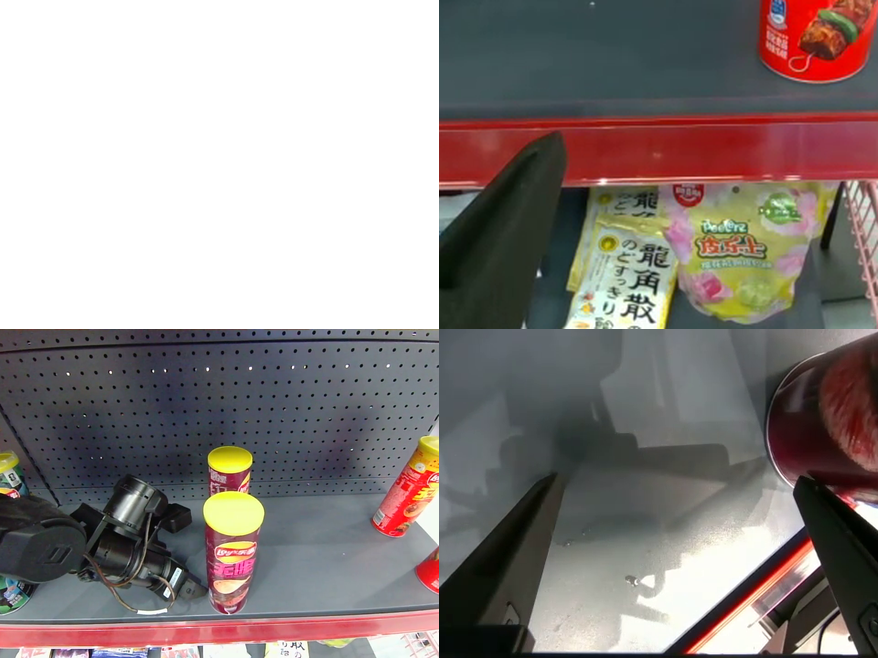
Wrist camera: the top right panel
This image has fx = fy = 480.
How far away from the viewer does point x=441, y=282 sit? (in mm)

83 mm

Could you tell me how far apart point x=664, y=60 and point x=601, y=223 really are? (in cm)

43.5 cm

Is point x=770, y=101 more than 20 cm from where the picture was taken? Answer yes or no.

yes

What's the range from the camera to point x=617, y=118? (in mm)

272 mm

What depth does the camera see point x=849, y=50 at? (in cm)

25.5 cm

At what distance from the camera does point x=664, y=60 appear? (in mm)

295 mm

